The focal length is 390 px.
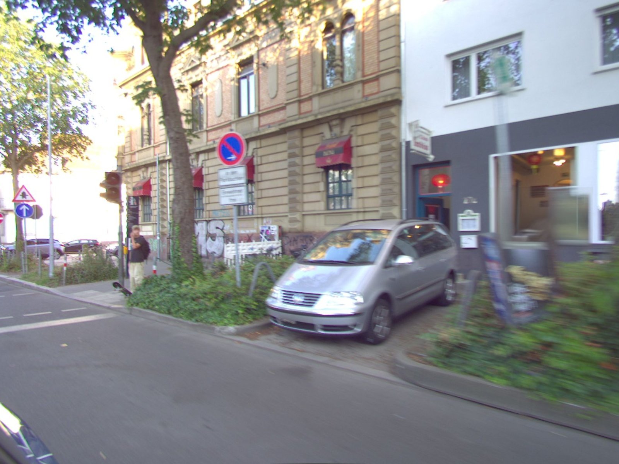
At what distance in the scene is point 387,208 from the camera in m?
11.2

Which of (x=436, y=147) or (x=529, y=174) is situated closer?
(x=436, y=147)

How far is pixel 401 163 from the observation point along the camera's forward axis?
1114cm

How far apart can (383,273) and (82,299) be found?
8369 mm

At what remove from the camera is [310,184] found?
1343cm

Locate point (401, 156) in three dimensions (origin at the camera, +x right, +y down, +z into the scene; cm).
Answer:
(270, -215, 1118)

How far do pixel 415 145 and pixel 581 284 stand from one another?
7.72 metres

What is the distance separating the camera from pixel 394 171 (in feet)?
36.6

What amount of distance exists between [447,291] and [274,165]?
8.48 m

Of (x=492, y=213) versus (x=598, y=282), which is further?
(x=492, y=213)

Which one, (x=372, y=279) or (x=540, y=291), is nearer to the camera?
(x=540, y=291)

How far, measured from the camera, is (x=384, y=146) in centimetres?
1131

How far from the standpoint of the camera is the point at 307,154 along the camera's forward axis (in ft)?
44.3

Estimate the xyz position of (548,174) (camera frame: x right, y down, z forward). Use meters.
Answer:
(8.50, -2.00, 13.48)

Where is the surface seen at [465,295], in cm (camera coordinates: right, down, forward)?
(325, 128, 795)

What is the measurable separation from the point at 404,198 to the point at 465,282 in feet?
10.7

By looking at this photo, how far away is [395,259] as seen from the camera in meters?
5.67

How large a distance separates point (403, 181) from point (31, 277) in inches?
560

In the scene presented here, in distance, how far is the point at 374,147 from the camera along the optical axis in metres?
11.7

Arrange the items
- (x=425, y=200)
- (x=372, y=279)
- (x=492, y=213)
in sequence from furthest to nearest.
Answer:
1. (x=425, y=200)
2. (x=492, y=213)
3. (x=372, y=279)

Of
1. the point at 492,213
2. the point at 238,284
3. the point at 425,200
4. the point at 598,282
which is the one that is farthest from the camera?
the point at 425,200

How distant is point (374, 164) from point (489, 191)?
3429 mm

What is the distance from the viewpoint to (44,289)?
12.0 metres
